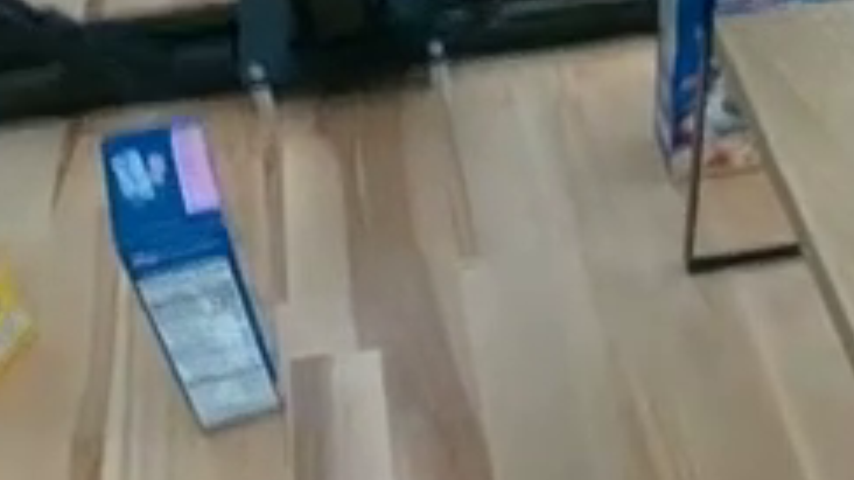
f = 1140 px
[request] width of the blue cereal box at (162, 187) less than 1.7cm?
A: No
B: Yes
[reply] A
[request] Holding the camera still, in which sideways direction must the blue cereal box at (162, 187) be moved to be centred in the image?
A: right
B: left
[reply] A
